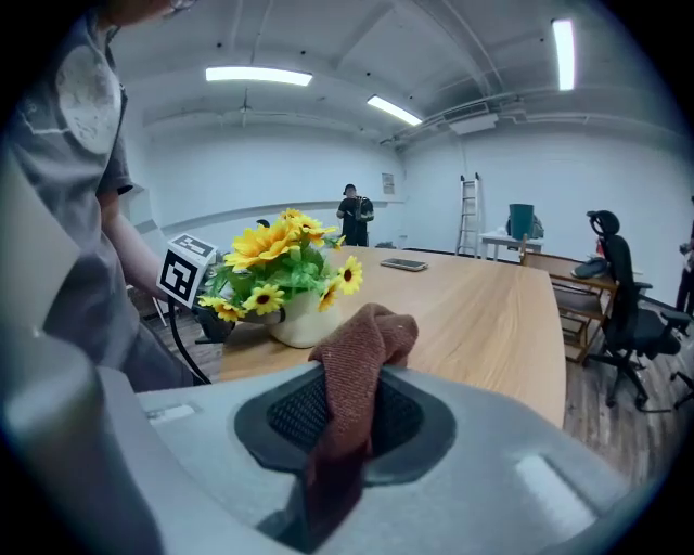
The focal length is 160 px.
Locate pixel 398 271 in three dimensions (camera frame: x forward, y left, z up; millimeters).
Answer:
(517, -161, 20)

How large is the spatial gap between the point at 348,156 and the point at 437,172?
2.25 meters

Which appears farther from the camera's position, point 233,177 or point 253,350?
point 233,177

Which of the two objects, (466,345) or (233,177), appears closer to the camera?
(466,345)

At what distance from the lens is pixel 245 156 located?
2202 millimetres

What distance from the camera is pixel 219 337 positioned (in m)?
0.22

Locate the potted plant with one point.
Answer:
(285,271)

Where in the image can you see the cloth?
(363, 357)

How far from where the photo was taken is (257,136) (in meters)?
2.18

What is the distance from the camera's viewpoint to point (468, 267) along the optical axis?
19.24 inches

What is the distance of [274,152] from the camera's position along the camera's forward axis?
244.2cm

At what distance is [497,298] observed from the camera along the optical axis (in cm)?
26.9

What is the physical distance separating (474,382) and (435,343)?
0.07 m

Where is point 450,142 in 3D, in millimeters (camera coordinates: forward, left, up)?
(2862, -2429, 3238)

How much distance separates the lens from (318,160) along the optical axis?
114.80 inches

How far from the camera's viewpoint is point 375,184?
377.3cm

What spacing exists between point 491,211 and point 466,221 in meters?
0.62

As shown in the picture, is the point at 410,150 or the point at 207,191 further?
the point at 410,150

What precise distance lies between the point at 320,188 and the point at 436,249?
10.687 ft
